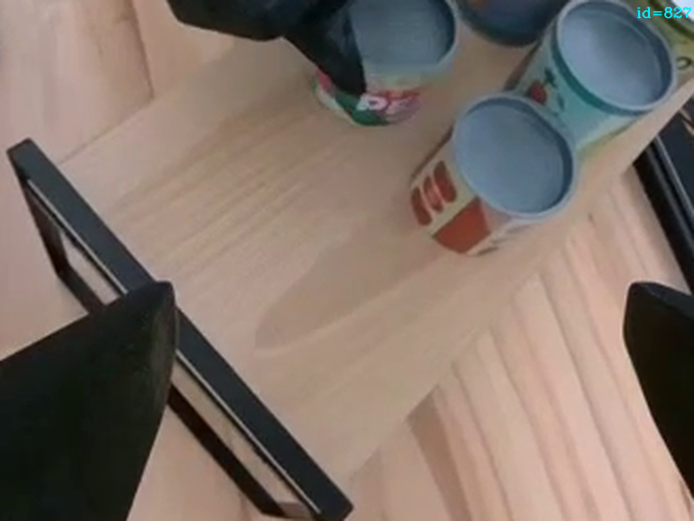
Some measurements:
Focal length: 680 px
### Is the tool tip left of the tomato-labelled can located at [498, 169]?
yes

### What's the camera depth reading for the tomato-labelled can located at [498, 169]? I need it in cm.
31.6

